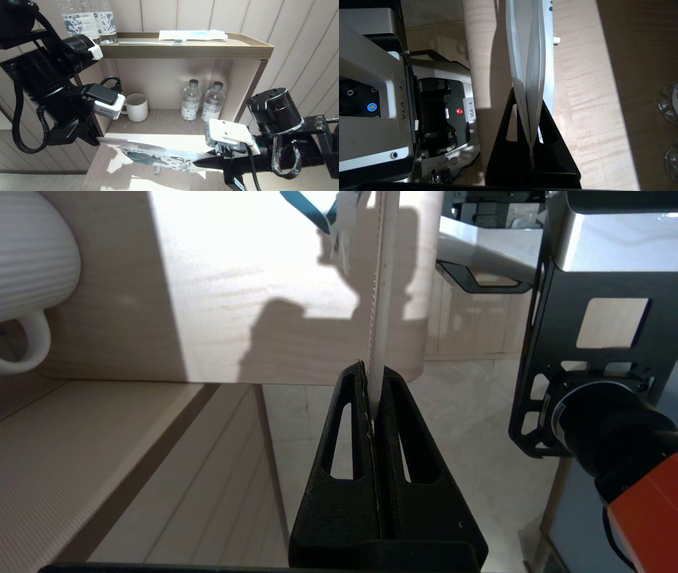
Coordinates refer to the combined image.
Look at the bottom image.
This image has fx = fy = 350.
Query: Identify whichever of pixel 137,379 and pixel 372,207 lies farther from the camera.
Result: pixel 137,379
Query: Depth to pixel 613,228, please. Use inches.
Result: 12.4 inches
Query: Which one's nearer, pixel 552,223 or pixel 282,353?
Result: pixel 282,353
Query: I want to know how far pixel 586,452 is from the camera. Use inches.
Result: 13.4 inches
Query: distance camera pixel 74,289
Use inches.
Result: 10.4 inches
